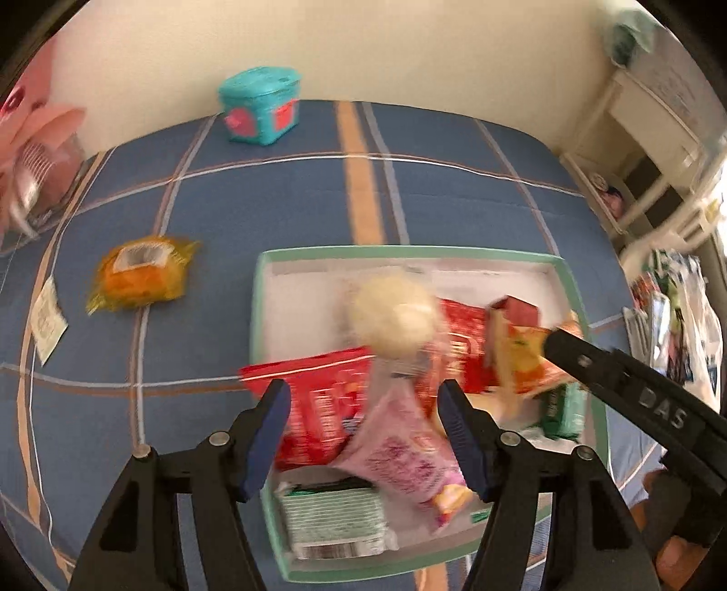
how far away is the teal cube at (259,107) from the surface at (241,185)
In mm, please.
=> 94
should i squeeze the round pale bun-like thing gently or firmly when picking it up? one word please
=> gently
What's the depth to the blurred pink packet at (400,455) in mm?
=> 132
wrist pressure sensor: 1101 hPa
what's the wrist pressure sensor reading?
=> it reads 1101 hPa
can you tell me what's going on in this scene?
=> a gripper with open black jaws is over a table covered in a dark blue striped cloth. below it is a pale container with a green rim, filled with colorful wrapped packets and a round pale item. a few other things sit around it, like an orange-yellow packet and a small teal box.
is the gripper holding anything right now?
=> it doesn't look like it's gripping anything, the jaws are open.
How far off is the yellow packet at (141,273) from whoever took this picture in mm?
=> 160
